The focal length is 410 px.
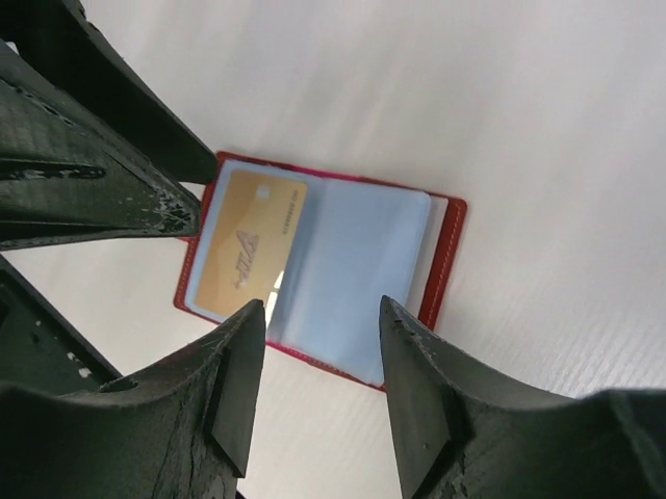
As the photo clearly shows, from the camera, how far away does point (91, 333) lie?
289 mm

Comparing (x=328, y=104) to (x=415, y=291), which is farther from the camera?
(x=328, y=104)

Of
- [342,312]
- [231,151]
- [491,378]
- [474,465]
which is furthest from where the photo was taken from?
[231,151]

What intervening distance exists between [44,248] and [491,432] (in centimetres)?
36.5

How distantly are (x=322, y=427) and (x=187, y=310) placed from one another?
11.1cm

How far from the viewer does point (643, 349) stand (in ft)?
0.56

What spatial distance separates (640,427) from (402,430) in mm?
82

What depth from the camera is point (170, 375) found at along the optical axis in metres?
0.08

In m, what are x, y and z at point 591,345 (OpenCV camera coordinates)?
(0.113, 0.041, 0.177)

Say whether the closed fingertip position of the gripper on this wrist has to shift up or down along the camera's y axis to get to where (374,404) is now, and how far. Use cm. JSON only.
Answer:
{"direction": "down", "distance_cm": 5.8}

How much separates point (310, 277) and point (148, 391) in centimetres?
15.2

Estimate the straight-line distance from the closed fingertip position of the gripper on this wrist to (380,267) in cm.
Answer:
6.4

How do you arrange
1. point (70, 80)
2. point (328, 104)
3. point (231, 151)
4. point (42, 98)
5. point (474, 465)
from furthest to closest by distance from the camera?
point (231, 151) > point (328, 104) > point (70, 80) > point (42, 98) > point (474, 465)

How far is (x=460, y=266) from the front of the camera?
0.20 metres

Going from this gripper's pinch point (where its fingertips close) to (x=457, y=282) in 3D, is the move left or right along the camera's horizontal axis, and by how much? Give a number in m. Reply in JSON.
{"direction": "right", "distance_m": 0.065}

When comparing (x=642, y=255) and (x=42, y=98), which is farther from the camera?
(x=642, y=255)

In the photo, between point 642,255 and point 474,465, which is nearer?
point 474,465

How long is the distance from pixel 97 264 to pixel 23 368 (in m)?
0.10

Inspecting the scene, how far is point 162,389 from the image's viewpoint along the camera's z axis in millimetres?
71

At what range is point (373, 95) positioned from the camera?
229 millimetres

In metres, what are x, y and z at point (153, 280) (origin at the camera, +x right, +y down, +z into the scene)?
(-0.120, 0.018, 0.272)

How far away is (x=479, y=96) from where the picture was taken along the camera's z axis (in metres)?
0.21

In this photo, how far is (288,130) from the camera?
0.25 m

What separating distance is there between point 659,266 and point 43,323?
386 millimetres

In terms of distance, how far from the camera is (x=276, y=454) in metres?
0.23

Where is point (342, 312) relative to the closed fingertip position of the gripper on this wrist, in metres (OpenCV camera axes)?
(0.009, 0.010, 0.061)

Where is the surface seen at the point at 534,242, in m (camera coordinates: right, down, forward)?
(0.094, -0.005, 0.190)
